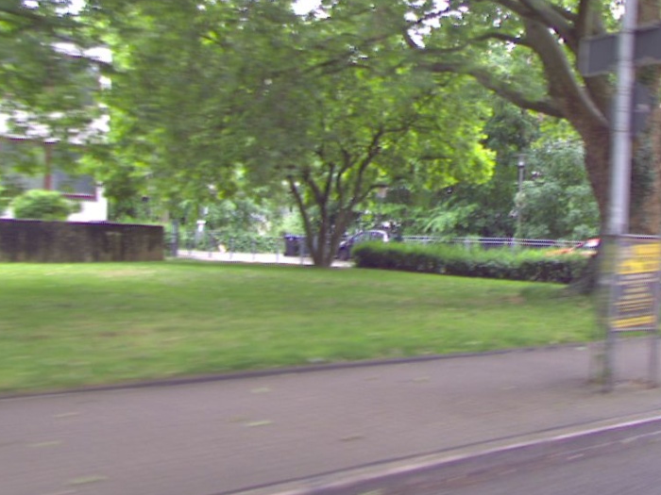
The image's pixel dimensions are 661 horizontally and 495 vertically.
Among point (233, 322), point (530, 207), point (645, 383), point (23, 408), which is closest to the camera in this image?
point (23, 408)

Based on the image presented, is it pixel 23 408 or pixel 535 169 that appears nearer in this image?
pixel 23 408

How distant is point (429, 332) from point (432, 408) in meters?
3.89

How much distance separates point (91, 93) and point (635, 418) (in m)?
12.3

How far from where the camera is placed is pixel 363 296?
57.9 feet

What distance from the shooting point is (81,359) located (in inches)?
337

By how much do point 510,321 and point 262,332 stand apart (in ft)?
14.1

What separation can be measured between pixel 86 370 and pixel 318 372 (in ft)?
7.68

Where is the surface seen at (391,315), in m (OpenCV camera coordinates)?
(0.89, 0.96, 13.81)

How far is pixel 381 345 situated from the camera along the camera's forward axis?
1062 centimetres

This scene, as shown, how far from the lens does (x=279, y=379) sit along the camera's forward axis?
889cm

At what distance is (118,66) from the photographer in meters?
16.3

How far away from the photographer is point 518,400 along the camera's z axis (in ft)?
27.4

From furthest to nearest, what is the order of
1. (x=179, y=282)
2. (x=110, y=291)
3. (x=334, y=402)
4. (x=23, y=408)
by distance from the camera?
(x=179, y=282), (x=110, y=291), (x=334, y=402), (x=23, y=408)

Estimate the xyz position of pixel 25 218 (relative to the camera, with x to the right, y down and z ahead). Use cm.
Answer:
(-912, -84, 2794)

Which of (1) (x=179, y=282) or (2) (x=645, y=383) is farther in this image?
(1) (x=179, y=282)

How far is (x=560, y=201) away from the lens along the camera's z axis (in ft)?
134

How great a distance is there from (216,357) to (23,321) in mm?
3591

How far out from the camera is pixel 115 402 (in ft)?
24.3

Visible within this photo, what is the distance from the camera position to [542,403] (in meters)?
8.27

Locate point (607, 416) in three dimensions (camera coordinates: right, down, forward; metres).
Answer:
(2.34, 1.37, 7.95)

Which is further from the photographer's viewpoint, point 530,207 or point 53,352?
point 530,207

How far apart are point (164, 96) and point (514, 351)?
8257mm
